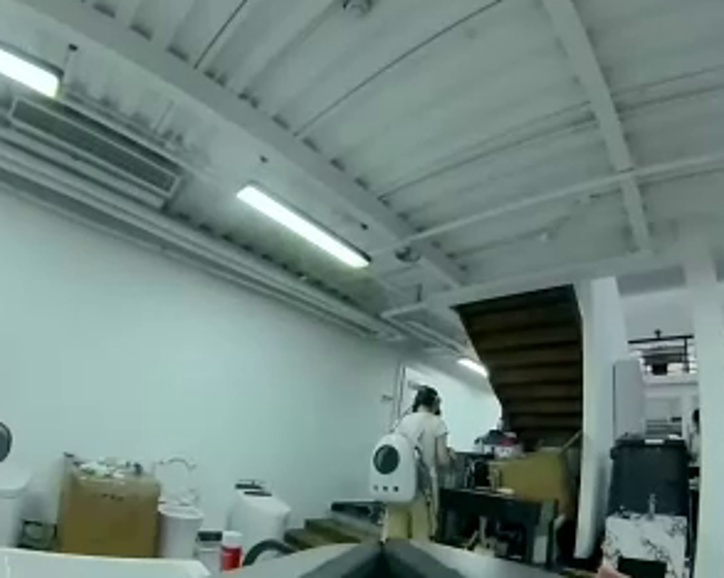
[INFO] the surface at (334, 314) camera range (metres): 4.32
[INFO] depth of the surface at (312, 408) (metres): 4.09
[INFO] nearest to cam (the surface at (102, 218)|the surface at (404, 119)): surface at (404, 119)
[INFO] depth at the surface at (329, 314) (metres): 4.32
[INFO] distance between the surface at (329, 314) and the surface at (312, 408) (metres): 1.11
